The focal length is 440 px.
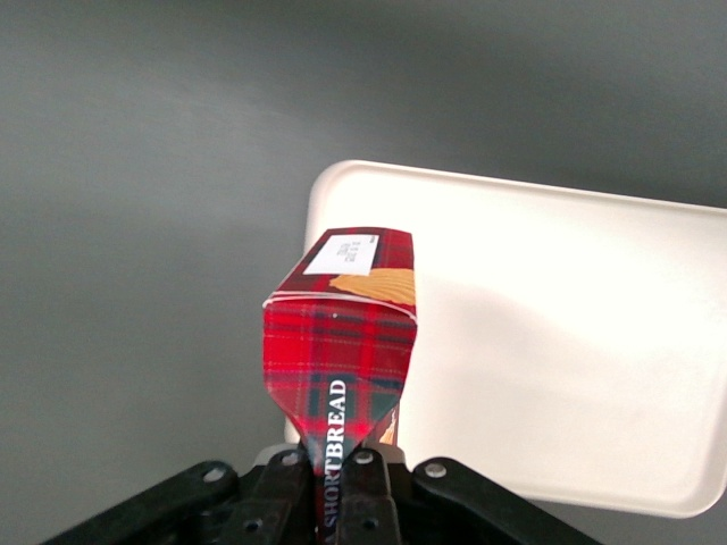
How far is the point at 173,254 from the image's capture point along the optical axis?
375mm

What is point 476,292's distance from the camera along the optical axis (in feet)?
1.21

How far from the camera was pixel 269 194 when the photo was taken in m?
0.37

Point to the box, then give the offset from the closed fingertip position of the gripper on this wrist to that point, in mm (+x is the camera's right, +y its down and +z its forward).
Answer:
(341, 341), offset (5, -36, -46)

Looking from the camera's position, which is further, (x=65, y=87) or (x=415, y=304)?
(x=65, y=87)

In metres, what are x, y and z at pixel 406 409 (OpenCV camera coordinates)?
(0.034, 0.114, 0.383)

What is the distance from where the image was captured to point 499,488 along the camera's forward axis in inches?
4.00

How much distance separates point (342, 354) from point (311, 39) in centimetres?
31.5

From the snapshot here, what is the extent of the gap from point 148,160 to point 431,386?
1.002 ft

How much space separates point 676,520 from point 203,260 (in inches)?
18.67

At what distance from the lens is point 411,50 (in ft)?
1.14

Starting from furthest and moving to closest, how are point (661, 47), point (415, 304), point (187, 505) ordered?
point (661, 47), point (415, 304), point (187, 505)

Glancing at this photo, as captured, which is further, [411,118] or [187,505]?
[411,118]

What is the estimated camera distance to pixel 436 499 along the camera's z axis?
3.96 inches

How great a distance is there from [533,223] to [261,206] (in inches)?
8.84

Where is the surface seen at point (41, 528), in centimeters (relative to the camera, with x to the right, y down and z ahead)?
(-30.2, 23.2, 40.9)

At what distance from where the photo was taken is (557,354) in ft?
1.23

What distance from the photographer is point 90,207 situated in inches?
14.60
